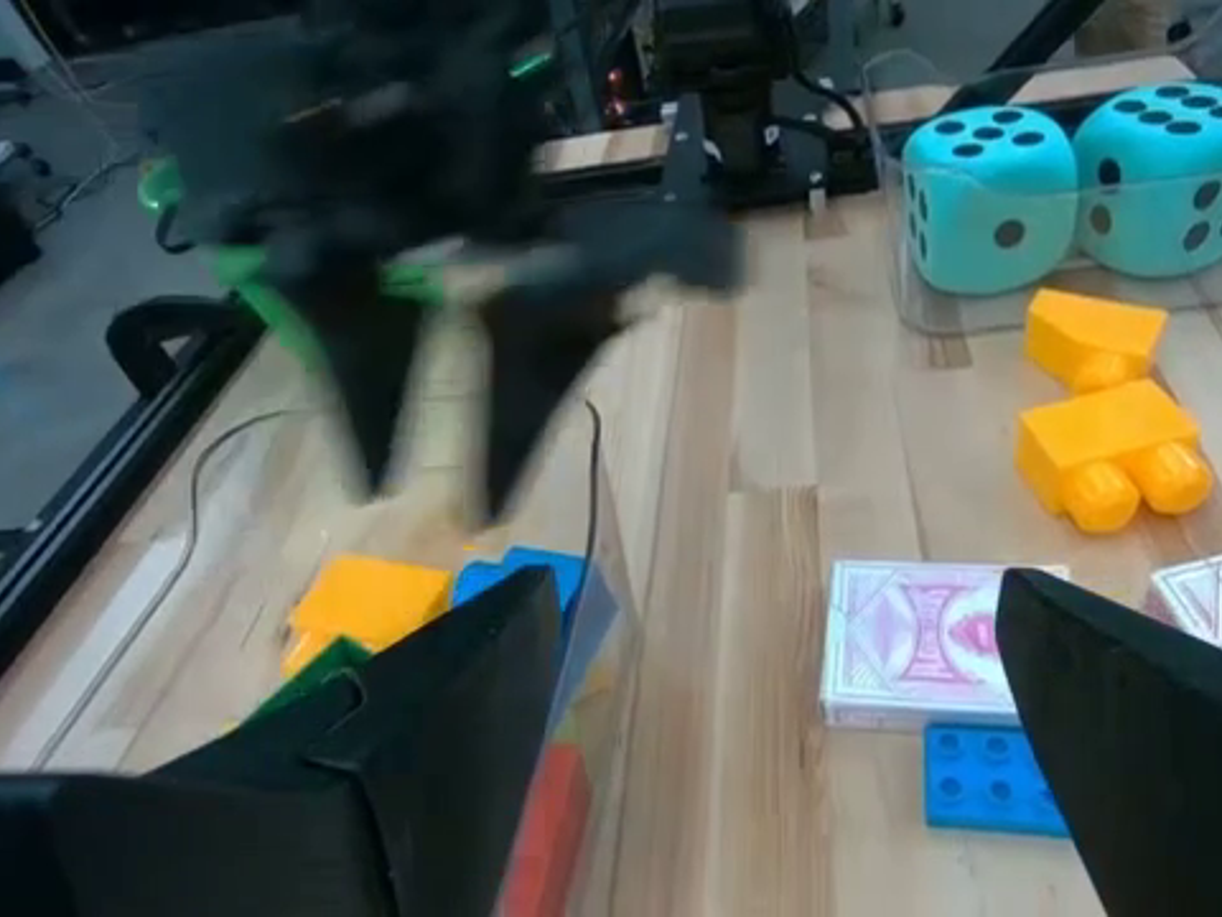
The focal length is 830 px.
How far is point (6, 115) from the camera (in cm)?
404.4
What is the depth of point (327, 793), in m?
0.054
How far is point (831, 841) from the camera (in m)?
0.279
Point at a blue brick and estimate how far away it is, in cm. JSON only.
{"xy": [989, 793], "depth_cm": 26.9}
